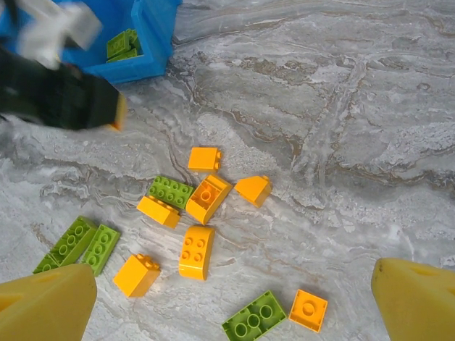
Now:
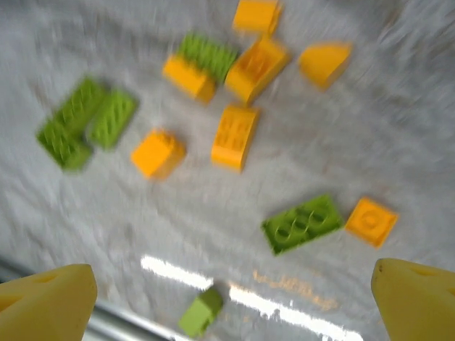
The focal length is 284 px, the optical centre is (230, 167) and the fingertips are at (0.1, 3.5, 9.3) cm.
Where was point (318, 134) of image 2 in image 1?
[260, 240]
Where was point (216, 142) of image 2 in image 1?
[181, 259]
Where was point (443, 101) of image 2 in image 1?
[342, 205]
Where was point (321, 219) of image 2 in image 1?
[269, 313]
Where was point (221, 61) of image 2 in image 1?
[181, 194]
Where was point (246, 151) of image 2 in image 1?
[207, 262]
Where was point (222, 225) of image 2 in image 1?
[194, 330]
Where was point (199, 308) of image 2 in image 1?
out of view
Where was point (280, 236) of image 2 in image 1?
[239, 332]
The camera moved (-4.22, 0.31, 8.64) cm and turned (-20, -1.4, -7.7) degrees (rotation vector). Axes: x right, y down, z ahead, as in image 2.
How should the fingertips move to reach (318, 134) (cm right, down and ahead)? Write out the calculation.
In image 1: (260, 240)
Lens distortion: small
Without the rotation = (260, 240) rotated by (20, 1.4, 7.7) degrees = (263, 143)
Parallax in x = 263 - 318 = -55 px
Pixels from centre = 263 - 230 = 33 px
Depth = (focal length * move right - pixels from centre * move ahead) / parallax = (284 * (-4.22) - 33 * 8.64) / (-55) = (-1198.48 - 285.12) / (-55) = -1483.6 / (-55) = 27.0 cm
Right of the camera = (x - centre x) * depth / focal length = (318 - 230) * 27.0 / 284 = 8.4 cm
Down from the camera = (y - centre y) * depth / focal length = (134 - 167) * 27.0 / 284 = -3.1 cm
From the fingertips = (right, down, depth) - fingertips = (8.4, -3.1, 27.0) - (0.1, 3.5, 9.3) = (8.3, -6.6, 17.7) cm
Would closing now pinch that exact spot? no
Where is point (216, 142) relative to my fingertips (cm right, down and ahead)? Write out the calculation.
In image 1: (181, 259)
Lens distortion: small
Without the rotation = (181, 259) rotated by (20, 1.4, 7.7) degrees = (185, 150)
Parallax in x = 185 - 216 = -31 px
Pixels from centre = 185 - 230 = -45 px
Depth = (focal length * move right - pixels from centre * move ahead) / parallax = (284 * (-4.22) - (-45) * 8.64) / (-31) = (-1198.48 - (-388.8)) / (-31) = -809.68 / (-31) = 26.1 cm
Right of the camera = (x - centre x) * depth / focal length = (216 - 230) * 26.1 / 284 = -1.3 cm
Down from the camera = (y - centre y) * depth / focal length = (142 - 167) * 26.1 / 284 = -2.3 cm
From the fingertips = (right, down, depth) - fingertips = (-1.3, -2.3, 26.1) - (0.1, 3.5, 9.3) = (-1.4, -5.8, 16.8) cm
Would closing now pinch that exact spot? no
